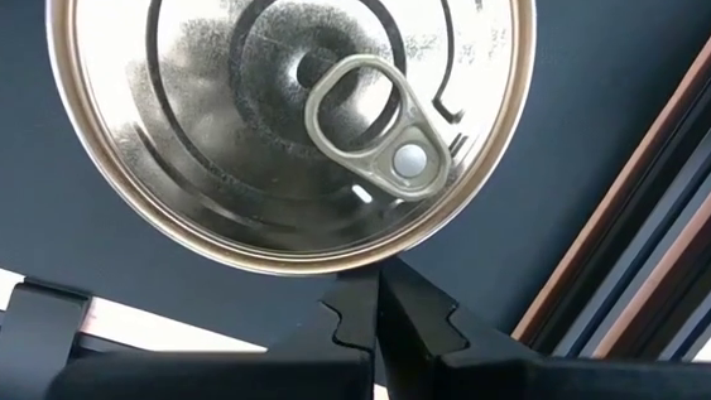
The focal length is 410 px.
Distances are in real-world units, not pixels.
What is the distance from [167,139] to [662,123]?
0.189 m

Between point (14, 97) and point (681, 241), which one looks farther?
point (681, 241)

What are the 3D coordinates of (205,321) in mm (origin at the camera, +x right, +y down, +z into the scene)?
(-62, 50, 167)

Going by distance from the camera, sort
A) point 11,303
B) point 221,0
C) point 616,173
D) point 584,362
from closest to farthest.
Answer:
point 584,362
point 221,0
point 11,303
point 616,173

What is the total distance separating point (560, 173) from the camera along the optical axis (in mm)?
175

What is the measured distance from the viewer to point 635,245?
17.5cm

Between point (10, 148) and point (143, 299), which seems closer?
point (10, 148)

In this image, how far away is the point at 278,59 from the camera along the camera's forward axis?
5.03 inches

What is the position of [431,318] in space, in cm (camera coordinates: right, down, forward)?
(1.3, 2.0, 6.9)

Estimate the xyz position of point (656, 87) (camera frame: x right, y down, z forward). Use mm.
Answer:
(122, -46, 169)

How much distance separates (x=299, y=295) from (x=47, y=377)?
10.5 centimetres

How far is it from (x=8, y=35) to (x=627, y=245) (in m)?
0.240

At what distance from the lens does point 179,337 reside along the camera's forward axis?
16.7 centimetres

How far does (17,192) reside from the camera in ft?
0.454

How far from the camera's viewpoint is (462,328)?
0.217ft

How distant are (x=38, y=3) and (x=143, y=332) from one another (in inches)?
4.84

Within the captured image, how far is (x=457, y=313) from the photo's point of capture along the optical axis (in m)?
0.071

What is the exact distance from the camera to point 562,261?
18.8 centimetres

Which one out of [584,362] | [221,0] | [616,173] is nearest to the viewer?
[584,362]

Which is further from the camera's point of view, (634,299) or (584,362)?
(634,299)

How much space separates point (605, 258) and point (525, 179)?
50 millimetres

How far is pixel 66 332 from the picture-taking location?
15.3 centimetres

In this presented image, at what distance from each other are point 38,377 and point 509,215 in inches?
7.98
